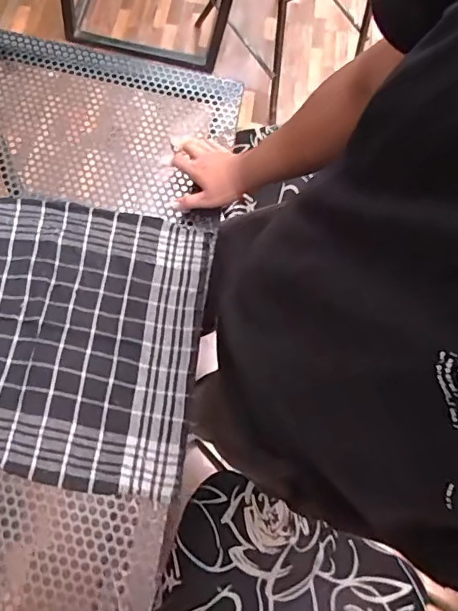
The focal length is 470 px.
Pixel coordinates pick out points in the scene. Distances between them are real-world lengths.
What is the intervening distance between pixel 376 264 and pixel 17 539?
1.825 ft

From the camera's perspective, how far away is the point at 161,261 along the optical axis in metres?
0.712

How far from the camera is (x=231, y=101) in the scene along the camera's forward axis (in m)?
0.802

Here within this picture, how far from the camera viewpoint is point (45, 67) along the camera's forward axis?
2.445ft

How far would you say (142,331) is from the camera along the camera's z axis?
2.241 feet

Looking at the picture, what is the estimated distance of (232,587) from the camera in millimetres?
897

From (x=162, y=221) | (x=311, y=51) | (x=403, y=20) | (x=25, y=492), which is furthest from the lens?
(x=311, y=51)

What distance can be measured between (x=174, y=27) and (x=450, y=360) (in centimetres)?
184.1

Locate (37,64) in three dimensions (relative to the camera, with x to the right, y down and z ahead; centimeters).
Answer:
(-34.6, -43.8, 74.5)

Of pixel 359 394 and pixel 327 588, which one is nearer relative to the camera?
pixel 359 394

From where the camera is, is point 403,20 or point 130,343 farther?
point 130,343

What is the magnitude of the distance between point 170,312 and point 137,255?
0.100 m

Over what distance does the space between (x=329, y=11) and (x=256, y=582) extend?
1.948 m

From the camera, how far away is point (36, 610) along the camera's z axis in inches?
22.87

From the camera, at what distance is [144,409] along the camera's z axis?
25.83 inches

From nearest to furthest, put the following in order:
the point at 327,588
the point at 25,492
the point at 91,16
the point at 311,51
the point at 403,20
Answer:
the point at 403,20
the point at 25,492
the point at 327,588
the point at 91,16
the point at 311,51

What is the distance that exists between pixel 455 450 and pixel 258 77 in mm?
1663

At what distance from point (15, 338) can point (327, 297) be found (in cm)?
48.1

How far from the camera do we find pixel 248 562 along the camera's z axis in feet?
2.993

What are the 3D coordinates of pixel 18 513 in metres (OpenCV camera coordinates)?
(-0.272, 0.258, 0.598)

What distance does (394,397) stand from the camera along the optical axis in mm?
263

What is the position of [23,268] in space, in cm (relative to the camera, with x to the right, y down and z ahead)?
(-31.3, -5.8, 66.3)

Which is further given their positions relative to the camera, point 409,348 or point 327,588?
point 327,588
